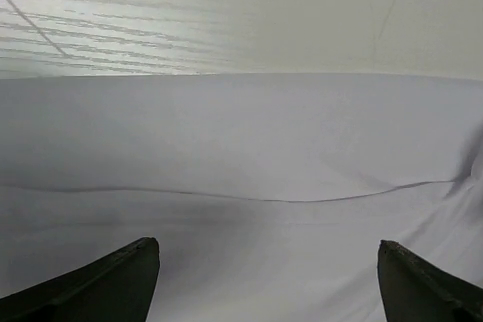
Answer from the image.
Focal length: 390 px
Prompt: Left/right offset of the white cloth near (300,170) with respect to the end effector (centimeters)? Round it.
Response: 2 cm to the right

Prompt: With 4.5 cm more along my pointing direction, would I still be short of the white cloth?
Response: yes

